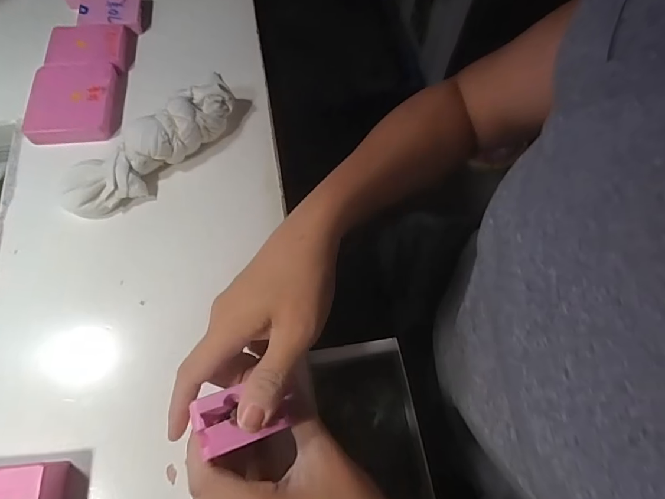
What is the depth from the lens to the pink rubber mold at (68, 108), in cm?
44.2
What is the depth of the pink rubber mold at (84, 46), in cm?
48.2
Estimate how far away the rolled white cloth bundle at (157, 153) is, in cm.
40.2
